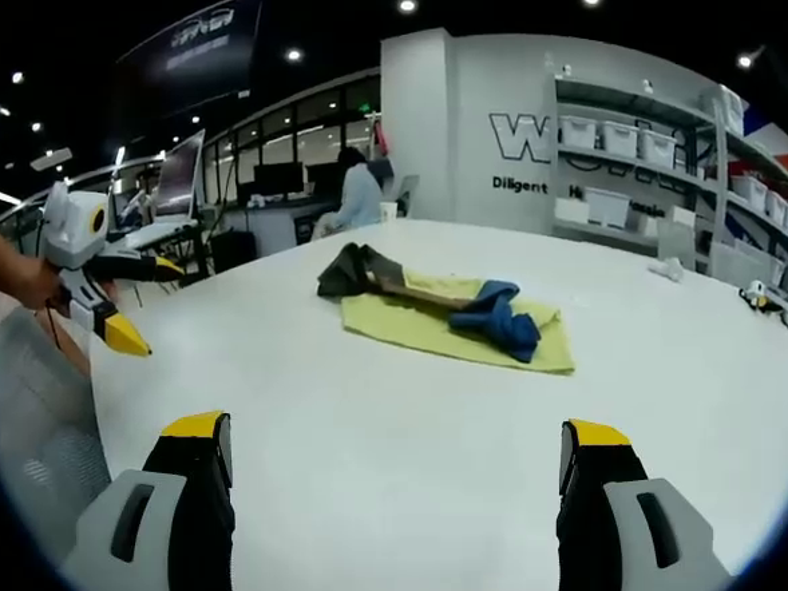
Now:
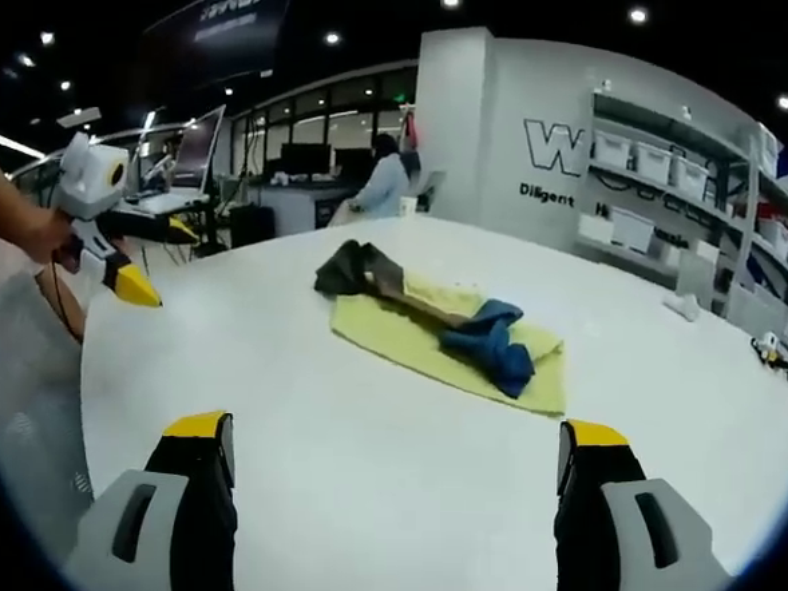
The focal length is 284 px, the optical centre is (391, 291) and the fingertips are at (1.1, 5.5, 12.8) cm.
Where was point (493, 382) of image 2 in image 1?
[504, 351]
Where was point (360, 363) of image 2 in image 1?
[374, 353]
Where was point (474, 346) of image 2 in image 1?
[481, 323]
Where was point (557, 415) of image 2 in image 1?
[567, 372]
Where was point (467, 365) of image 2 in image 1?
[478, 341]
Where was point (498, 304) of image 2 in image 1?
[496, 283]
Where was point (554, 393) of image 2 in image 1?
[561, 354]
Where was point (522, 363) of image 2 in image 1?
[528, 330]
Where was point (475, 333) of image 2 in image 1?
[480, 311]
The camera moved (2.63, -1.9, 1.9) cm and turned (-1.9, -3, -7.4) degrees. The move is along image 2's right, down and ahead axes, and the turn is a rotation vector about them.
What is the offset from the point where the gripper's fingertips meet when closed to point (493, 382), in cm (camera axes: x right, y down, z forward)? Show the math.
Match in image 1: (504, 351)
Lens distortion: small
With the camera's turn undone = (504, 351) rotated by (1.9, 3, 7.4) degrees = (512, 358)
Shift in y = 358 − 382 = -24 px
Pixels from centre = 358 − 291 = 67 px
Depth = (focal length × move down − pixels from centre × move ahead) ÷ shift = (284 × (-1.9) − 67 × 1.9) ÷ (-24) = (-539.6 − 127.3) ÷ (-24) = -666.9 ÷ (-24) = 27.8 cm
Right of the camera ≈ 10.8 cm
Down from the camera ≈ 9.7 cm
From the fingertips = (right, down, depth) − fingertips = (10.8, 9.7, 27.8) − (1.1, 5.5, 12.8) = (9.7, 4.2, 15.0) cm
Is that point where the fingertips would close? no
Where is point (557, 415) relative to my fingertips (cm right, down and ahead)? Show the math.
Match in image 1: (567, 372)
Lens distortion: too large to triangulate
Depth by eye ≈ 22.6 cm
Right of the camera ≈ 16.3 cm
Down from the camera ≈ 12.2 cm
From the fingertips = (right, down, depth) − fingertips = (16.3, 12.2, 22.6) − (1.1, 5.5, 12.8) = (15.2, 6.7, 9.8) cm
Is that point where the fingertips would close? no
